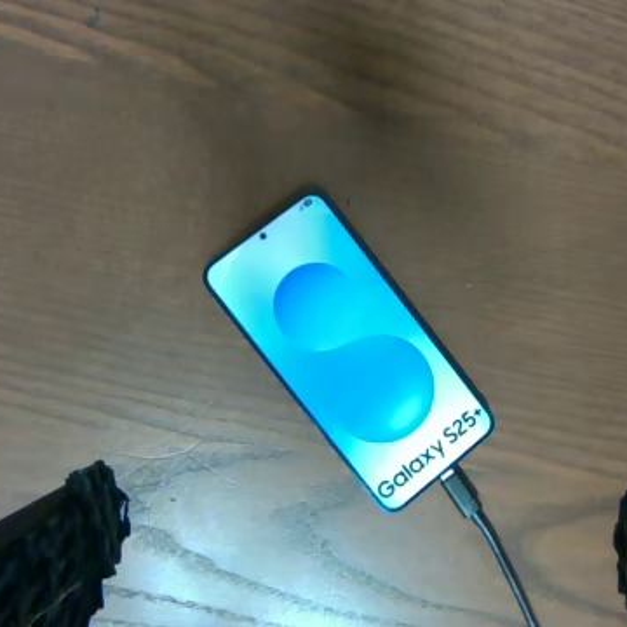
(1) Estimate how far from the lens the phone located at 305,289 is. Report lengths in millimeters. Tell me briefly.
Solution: The z-distance from the camera to the phone located at 305,289 is 285 millimeters.
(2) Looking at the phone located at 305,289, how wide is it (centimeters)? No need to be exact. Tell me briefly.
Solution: The phone located at 305,289 measures 7 centimeters across.
